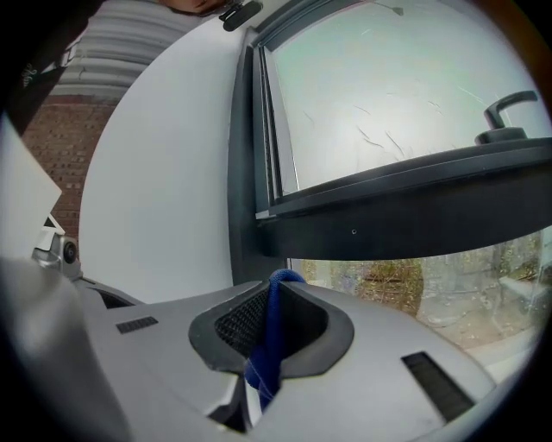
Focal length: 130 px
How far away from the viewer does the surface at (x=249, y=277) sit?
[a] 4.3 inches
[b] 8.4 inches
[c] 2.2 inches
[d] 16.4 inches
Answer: [b] 8.4 inches
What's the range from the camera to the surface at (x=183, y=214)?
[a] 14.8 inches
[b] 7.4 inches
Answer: [b] 7.4 inches
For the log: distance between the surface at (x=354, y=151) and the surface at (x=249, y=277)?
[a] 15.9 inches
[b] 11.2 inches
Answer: [b] 11.2 inches
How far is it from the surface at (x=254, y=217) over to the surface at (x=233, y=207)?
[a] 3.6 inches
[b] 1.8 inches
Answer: [b] 1.8 inches
